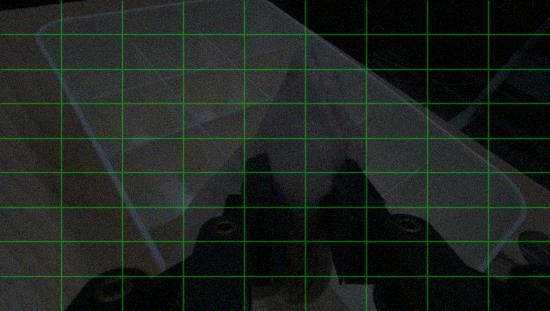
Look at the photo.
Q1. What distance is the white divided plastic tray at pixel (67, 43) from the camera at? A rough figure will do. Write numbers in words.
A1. nine inches

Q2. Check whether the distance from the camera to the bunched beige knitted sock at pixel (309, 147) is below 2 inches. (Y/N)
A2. N

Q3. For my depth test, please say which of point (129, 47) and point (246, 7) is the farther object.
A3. point (246, 7)

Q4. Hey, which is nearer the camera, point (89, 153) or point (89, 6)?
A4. point (89, 153)

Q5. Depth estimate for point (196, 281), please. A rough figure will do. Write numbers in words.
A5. two inches

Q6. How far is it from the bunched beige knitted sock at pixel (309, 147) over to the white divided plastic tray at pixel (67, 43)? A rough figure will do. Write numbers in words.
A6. nine inches

